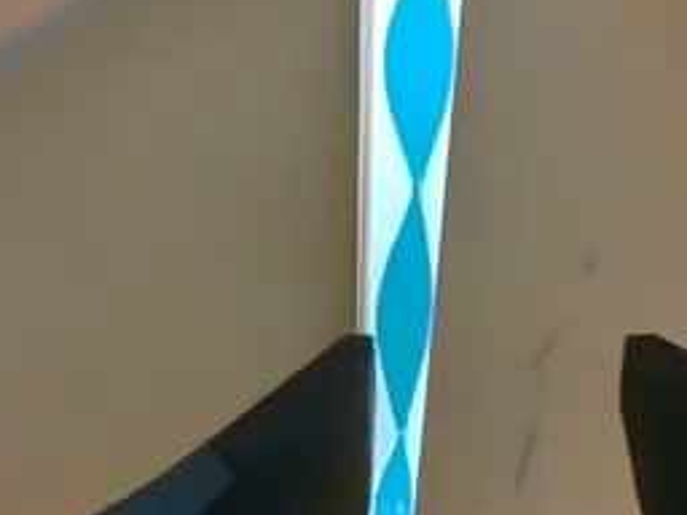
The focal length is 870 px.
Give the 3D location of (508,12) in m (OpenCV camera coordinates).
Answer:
(0.027, -0.040, 0.138)

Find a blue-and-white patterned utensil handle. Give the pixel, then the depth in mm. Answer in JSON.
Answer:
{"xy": [409, 154], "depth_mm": 133}

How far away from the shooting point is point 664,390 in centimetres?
8.9

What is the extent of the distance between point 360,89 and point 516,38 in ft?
0.088

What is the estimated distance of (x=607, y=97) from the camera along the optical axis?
5.56 inches

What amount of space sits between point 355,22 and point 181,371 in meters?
0.062

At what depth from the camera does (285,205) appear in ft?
0.461

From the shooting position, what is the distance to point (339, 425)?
0.266 ft

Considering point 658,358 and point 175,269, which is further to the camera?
point 175,269

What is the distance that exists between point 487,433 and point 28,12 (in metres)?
0.100

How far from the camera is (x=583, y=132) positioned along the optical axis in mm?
142

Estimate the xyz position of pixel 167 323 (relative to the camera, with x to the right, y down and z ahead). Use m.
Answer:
(-0.028, 0.010, 0.142)

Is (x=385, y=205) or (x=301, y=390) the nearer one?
(x=301, y=390)

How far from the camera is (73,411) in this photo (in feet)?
0.468

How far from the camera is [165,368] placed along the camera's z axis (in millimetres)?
143

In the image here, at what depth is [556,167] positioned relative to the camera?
5.61 inches

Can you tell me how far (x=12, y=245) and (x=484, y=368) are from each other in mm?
78
